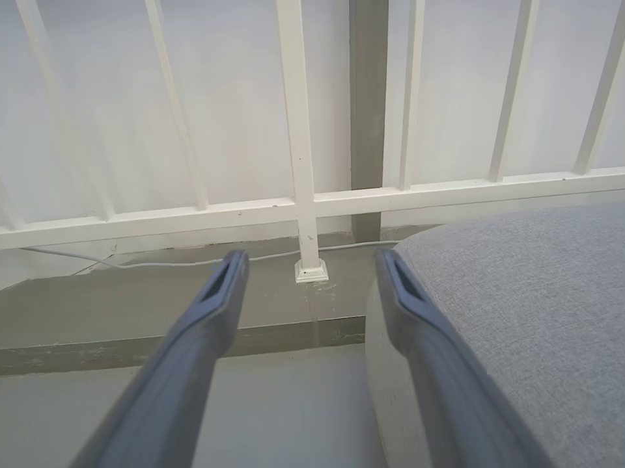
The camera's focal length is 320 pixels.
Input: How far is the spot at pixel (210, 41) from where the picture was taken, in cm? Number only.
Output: 68.6
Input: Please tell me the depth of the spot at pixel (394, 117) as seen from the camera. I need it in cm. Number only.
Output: 76.1
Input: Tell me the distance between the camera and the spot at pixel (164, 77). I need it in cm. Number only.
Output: 50.0
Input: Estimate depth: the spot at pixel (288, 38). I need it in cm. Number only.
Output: 49.0
